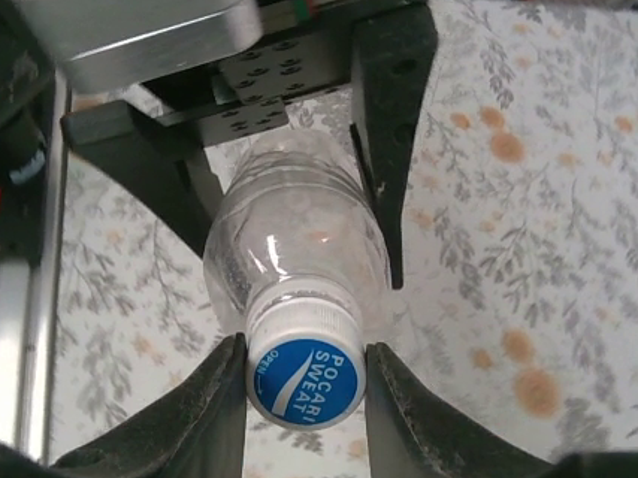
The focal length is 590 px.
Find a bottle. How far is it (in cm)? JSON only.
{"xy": [293, 260], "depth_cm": 18.7}
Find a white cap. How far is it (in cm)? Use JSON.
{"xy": [304, 335], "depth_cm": 14.2}
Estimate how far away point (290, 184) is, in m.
0.21
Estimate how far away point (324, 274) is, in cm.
18.1
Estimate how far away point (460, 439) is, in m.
0.08
